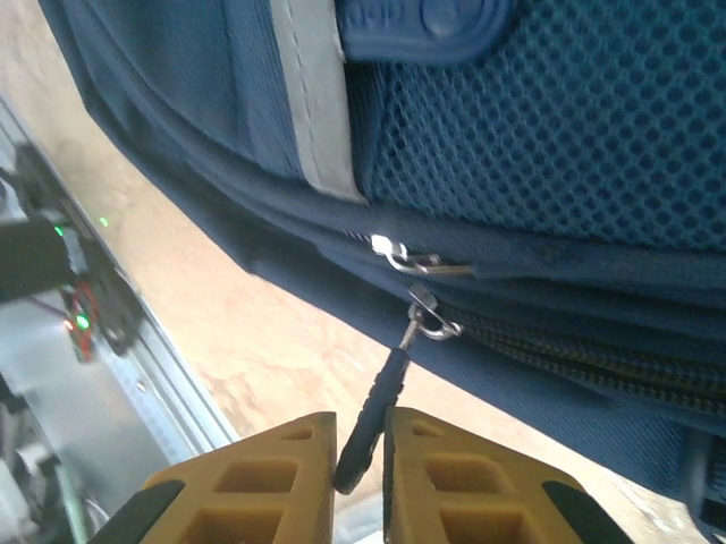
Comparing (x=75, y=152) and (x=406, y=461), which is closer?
(x=406, y=461)

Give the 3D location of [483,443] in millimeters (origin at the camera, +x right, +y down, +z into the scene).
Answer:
(21, 29, 75)

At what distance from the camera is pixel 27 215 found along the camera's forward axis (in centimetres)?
39.7

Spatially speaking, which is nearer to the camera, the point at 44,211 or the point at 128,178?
the point at 128,178

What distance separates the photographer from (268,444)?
7.5cm

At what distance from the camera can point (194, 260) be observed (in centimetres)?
27.6

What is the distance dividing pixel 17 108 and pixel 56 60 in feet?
0.35

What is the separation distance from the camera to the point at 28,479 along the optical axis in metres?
0.79

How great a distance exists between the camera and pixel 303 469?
0.07m

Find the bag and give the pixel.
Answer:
[545,136]

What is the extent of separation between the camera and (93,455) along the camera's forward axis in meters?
0.56

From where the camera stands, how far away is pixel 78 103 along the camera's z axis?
12.19 inches

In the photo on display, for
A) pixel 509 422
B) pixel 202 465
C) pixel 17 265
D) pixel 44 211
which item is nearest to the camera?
pixel 202 465

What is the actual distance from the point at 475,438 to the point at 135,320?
33.4 cm

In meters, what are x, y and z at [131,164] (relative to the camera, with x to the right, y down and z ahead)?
(-0.150, -0.068, 0.291)

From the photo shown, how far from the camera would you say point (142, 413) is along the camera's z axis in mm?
409

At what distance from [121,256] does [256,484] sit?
1.040ft

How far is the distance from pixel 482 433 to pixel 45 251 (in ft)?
1.13
